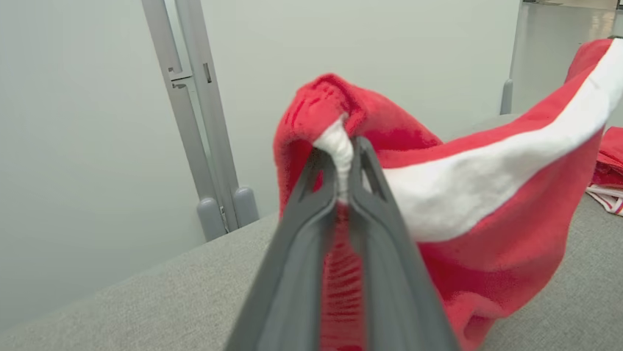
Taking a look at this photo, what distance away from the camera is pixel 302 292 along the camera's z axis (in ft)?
0.209

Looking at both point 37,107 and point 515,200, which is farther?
point 37,107

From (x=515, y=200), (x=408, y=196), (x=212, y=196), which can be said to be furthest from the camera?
(x=212, y=196)

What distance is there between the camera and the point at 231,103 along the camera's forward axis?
0.664 metres

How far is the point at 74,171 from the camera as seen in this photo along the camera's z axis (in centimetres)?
58.9

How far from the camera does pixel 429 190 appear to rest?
0.378 feet

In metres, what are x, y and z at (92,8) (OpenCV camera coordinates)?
(-0.319, -0.242, 0.503)

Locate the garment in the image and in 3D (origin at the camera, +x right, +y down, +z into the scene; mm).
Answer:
[492,229], at (69, 21, 136)

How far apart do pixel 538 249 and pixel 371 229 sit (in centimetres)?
13.2

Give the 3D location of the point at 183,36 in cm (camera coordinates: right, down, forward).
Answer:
(-21.0, -22.9, 57.5)

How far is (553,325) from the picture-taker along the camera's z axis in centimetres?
28.7

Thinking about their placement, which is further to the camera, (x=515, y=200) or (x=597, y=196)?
(x=597, y=196)

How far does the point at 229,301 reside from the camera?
1.140ft

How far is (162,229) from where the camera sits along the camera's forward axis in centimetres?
71.4

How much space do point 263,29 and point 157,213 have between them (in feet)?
1.298

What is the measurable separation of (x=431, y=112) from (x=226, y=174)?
0.584 meters

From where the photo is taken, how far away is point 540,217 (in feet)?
0.518

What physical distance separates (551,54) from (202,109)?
255.0 cm
